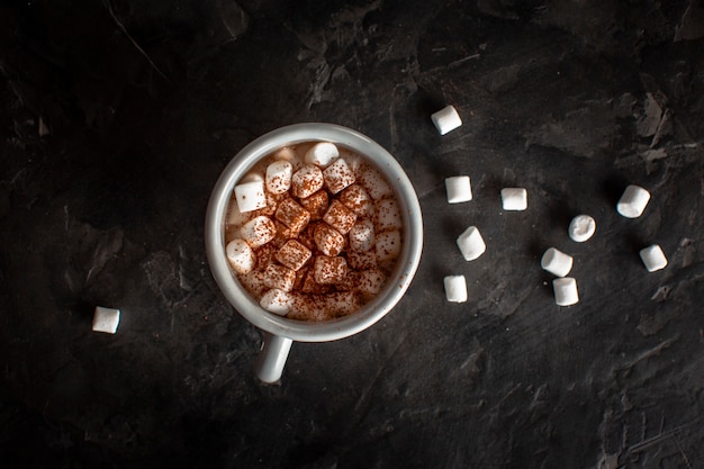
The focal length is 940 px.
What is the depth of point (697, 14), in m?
0.50
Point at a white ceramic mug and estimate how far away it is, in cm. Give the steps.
Position in the image: (297, 327)
Endpoints: (268, 381), (344, 127)
Size in pixels = sqrt((344 - 268)^2 + (381 - 127)^2) = 265 px
Actual size: about 12.1 cm
Distance = focal length * actual size / size in pixels = 940 * 12.1 / 265 = 42.9 cm
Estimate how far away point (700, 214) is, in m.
0.51
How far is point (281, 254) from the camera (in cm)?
43.5
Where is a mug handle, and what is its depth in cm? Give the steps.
Position in the image: (272, 358)
Endpoints: (264, 381), (279, 335)
Size in pixels = sqrt((279 - 264)^2 + (381 - 335)^2) = 48 px
Actual size: about 2.3 cm
Distance = focal length * actual size / size in pixels = 940 * 2.3 / 48 = 45.0 cm
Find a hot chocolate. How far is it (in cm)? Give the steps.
Position in the image: (313, 232)
Endpoints: (277, 313), (346, 149)
Size in pixels = sqrt((346 - 277)^2 + (313 - 149)^2) = 178 px
Actual size: about 8.3 cm
Distance = focal length * actual size / size in pixels = 940 * 8.3 / 178 = 43.8 cm
